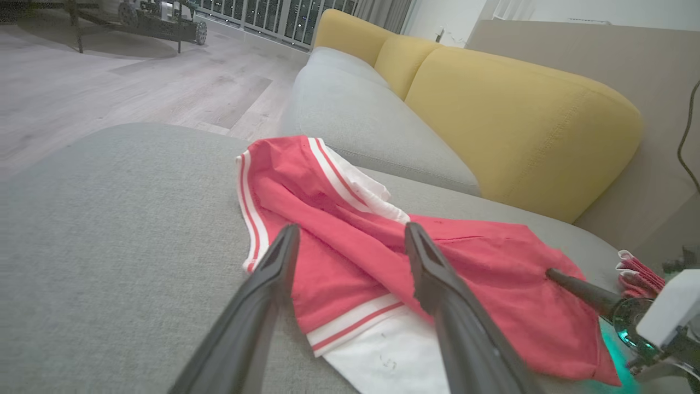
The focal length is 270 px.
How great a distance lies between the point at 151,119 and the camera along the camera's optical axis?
3.566ft

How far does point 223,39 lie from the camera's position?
2.99m

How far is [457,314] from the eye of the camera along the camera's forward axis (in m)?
0.07

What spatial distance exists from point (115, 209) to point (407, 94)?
170.3 cm

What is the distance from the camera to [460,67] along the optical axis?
110.6cm

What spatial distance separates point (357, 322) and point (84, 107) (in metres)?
1.40

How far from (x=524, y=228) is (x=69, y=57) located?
2.13 meters

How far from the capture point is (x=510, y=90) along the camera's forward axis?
0.79m

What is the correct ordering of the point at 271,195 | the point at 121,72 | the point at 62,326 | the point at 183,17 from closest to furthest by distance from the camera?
1. the point at 62,326
2. the point at 271,195
3. the point at 121,72
4. the point at 183,17

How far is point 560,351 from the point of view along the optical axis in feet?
0.76

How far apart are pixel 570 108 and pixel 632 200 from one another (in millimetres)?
317

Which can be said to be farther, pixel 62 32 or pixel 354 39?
pixel 354 39

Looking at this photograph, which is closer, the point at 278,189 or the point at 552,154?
the point at 278,189

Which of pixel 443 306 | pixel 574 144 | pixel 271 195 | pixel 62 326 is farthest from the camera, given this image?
pixel 574 144

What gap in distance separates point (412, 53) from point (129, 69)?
1.67 metres

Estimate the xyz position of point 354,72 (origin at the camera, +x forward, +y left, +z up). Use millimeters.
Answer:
(1579, -27, 810)

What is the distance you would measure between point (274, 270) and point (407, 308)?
0.18m

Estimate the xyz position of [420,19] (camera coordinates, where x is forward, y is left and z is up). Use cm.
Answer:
(264.6, -71.4, 191.4)

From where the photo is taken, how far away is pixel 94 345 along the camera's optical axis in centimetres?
14.6

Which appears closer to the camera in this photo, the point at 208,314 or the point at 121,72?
the point at 208,314

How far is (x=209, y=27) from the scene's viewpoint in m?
3.19

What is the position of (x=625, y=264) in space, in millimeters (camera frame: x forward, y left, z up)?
(390, -423, -85)

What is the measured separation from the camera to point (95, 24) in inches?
74.06
